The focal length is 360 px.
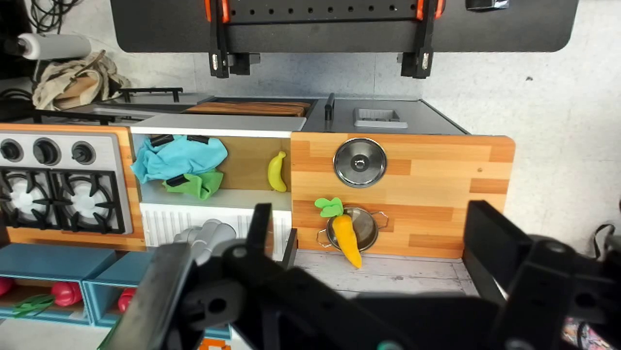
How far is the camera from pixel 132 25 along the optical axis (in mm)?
492

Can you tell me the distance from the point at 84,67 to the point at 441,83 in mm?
1146

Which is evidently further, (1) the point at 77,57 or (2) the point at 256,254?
(1) the point at 77,57

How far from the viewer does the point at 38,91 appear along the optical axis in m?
1.187

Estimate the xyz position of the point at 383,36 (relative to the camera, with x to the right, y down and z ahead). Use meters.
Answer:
(0.094, -0.176, 0.455)

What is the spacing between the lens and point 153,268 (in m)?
0.104

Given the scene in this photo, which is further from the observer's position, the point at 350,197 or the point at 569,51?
the point at 569,51

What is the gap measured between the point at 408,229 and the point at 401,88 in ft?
1.887

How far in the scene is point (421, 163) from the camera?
63.7cm

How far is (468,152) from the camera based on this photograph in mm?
617

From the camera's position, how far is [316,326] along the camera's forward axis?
0.078m

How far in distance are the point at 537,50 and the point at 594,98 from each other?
0.820m

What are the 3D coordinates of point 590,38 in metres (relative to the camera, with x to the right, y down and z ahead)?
(0.788, -0.383, 1.000)

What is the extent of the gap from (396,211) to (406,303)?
23.60 inches

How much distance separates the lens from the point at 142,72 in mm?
1229

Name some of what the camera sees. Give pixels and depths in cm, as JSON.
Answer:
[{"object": "stove", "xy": [64, 159], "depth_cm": 71.8}]

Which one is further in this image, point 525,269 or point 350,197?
point 350,197

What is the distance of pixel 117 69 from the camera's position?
4.064 ft
